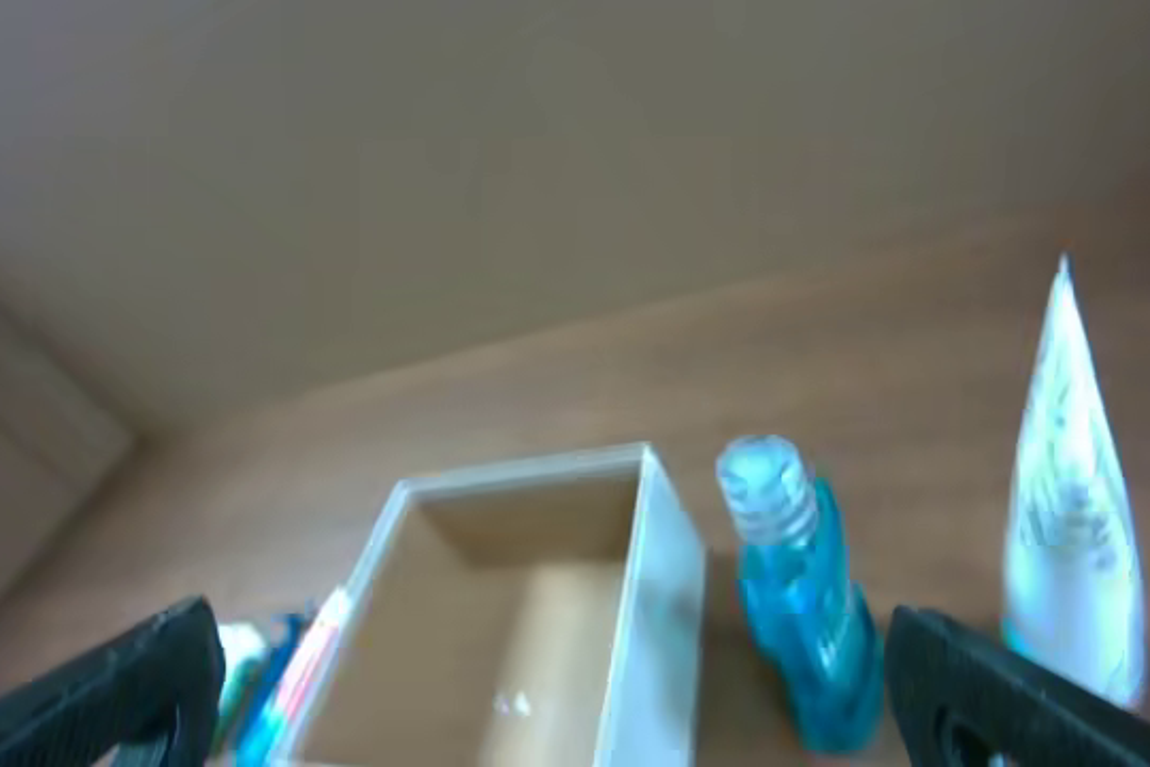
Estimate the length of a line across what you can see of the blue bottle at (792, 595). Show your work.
Physical span ≈ 4.5 cm
Edges: (747, 610), (848, 578)
Span in the image = √((848 − 747)² + (610 − 578)²) = 106 px
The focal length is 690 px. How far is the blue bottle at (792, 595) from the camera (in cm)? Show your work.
Depth = focal length × physical span ÷ span in the image = 690 × 4.5 ÷ 106 = 29.3 cm
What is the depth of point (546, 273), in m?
0.692
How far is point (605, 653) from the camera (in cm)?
42.4
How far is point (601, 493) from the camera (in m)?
0.424
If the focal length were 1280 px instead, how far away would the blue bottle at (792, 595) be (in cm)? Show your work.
Depth = focal length × physical span ÷ span in the image = 1280 × 4.5 ÷ 106 = 54.3 cm
